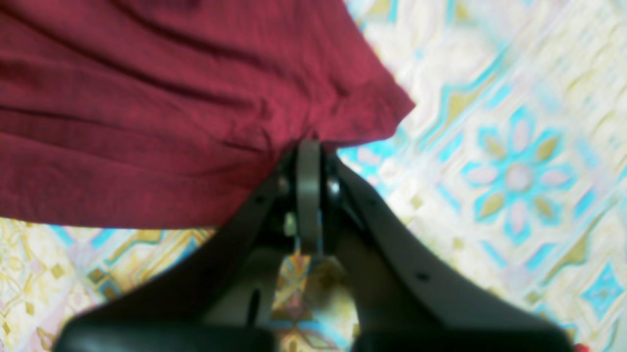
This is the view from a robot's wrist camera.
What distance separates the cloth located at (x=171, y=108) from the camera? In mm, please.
approx. 139 mm
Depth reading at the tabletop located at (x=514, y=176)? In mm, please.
approx. 152 mm
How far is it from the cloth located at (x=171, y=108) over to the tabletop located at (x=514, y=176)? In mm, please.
approx. 192 mm
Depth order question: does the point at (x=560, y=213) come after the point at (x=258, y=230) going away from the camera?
yes
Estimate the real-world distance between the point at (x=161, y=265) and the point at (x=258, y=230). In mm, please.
approx. 109 mm
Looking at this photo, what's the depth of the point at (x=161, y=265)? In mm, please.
approx. 148 mm
